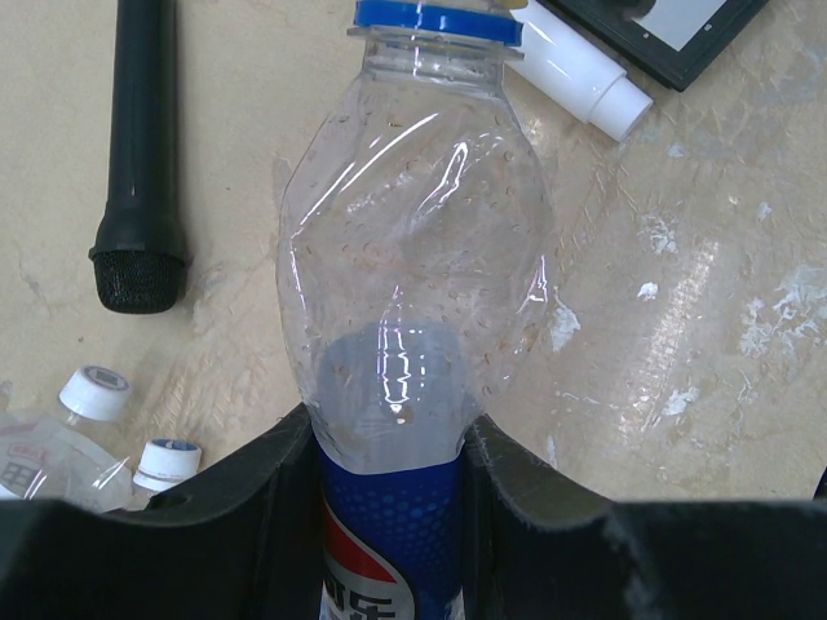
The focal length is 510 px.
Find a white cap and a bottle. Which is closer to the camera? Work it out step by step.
White cap: pixel (96, 393), depth ~ 26.2 cm
Bottle: pixel (418, 212), depth ~ 8.4 cm
Compare the depths: 8.4 < 26.2
Answer: bottle
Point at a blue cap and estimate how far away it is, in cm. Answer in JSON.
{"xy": [492, 26], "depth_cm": 8.0}
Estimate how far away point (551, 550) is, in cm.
4.7
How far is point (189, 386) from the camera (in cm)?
30.6
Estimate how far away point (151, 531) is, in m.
0.04
